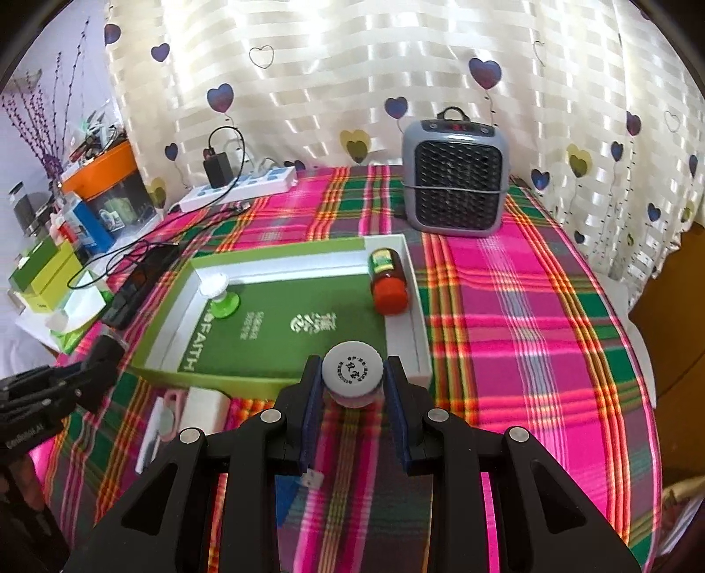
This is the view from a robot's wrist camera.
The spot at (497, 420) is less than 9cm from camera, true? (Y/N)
N
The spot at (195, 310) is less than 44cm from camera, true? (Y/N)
Y
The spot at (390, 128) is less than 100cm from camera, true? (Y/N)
Y
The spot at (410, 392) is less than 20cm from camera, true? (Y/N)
Y
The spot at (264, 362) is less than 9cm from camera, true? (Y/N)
N
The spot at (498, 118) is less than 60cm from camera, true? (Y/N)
Y
